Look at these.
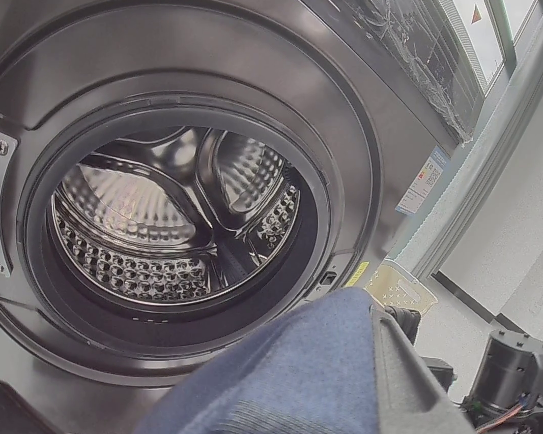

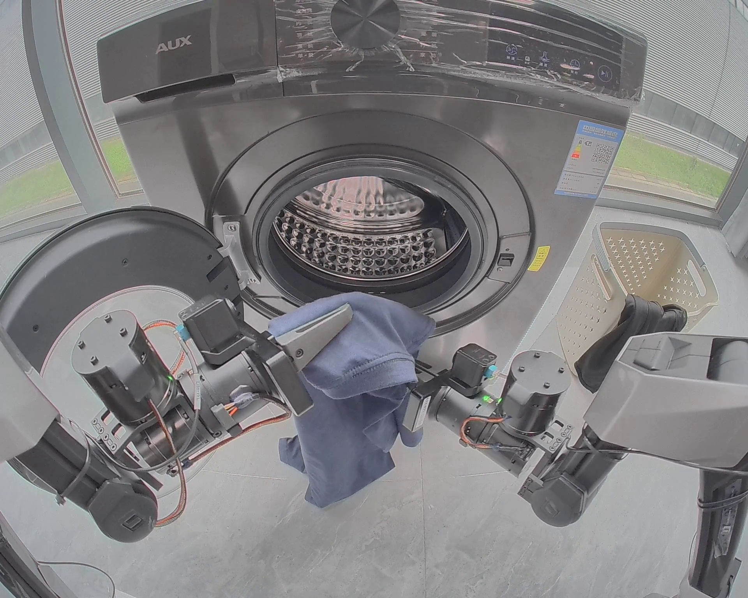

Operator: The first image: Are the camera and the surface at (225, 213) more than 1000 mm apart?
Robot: No.
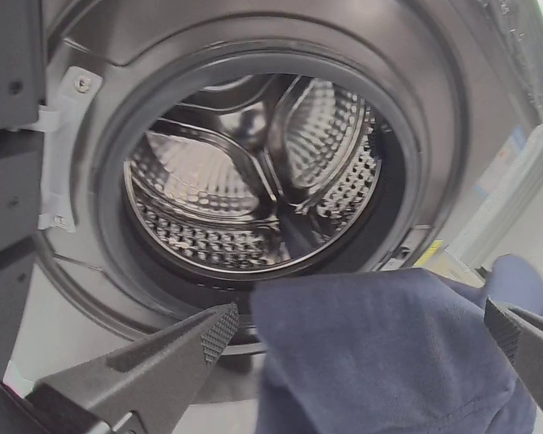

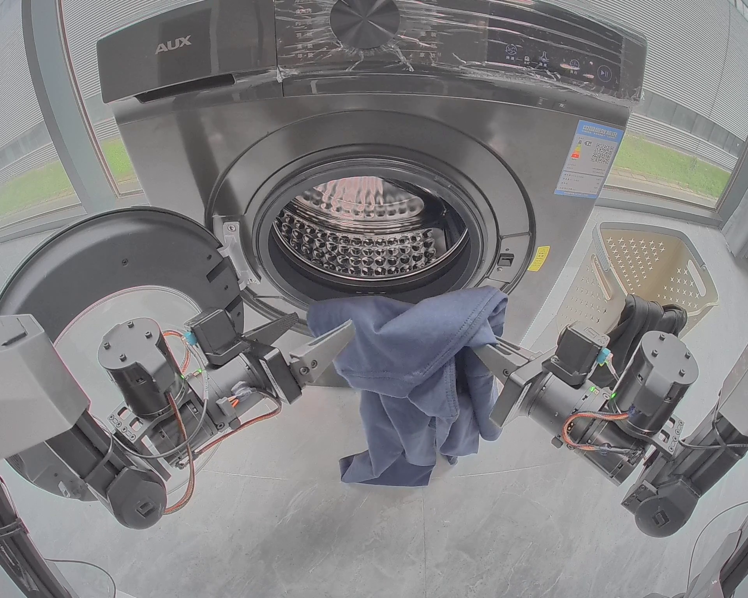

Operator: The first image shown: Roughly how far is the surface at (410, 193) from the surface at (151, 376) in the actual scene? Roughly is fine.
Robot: Roughly 447 mm.
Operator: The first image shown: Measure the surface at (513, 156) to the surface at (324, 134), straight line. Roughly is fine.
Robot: ~2517 mm
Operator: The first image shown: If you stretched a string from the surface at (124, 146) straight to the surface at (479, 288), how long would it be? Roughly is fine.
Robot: My estimate is 2584 mm.
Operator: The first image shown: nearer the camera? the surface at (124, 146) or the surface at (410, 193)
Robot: The surface at (410, 193), it seems.
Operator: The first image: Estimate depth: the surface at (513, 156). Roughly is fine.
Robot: Approximately 1632 mm.
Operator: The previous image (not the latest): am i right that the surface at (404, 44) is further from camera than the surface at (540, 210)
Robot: No.
